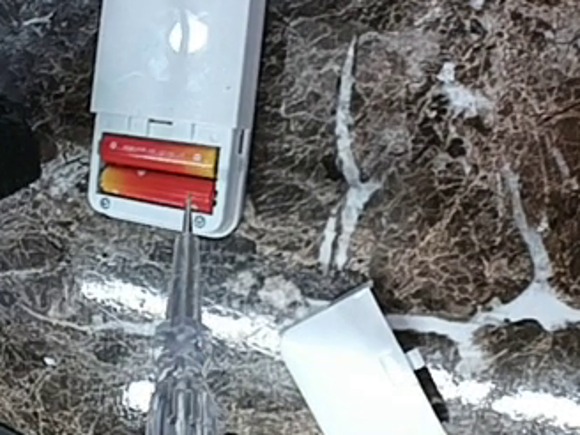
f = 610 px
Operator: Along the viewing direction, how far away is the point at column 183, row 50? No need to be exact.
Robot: 0.18 metres
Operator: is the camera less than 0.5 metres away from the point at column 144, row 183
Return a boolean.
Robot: true
